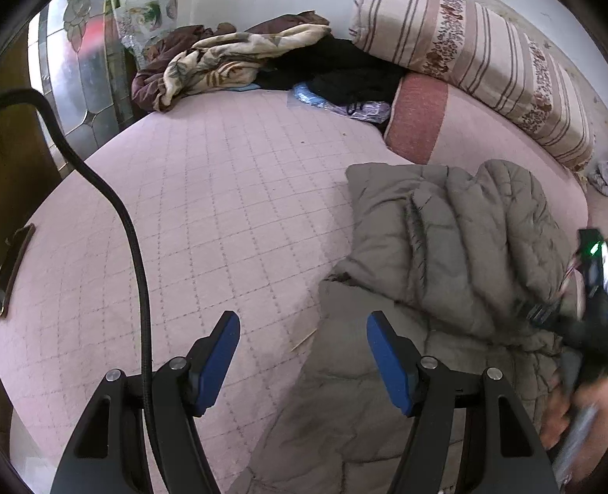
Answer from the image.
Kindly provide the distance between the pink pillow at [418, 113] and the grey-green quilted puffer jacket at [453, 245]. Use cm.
38.4 cm
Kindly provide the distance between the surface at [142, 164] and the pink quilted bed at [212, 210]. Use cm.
17.9 cm
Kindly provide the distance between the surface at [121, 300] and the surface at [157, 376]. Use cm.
16.9 cm
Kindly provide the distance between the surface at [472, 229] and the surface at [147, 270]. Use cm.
32.4 cm
